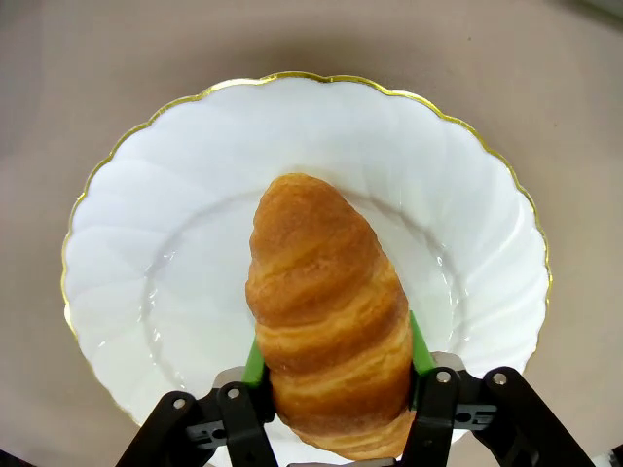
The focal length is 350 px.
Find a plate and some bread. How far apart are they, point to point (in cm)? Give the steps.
Plate: at (136, 233), depth ≈ 12.3 cm
Bread: at (326, 312), depth ≈ 10.6 cm
Gap in the image plane ≈ 7.5 cm
Depth gap = 12.3 - 10.6 = 1.7 cm
Straight-line distance = sqrt(gap in the image plane^2 + depth gap^2) = sqrt(7.5^2 + 1.7^2) = 7.7 cm
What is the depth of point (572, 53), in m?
0.099
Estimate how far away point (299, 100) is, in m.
0.100
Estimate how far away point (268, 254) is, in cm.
10.8
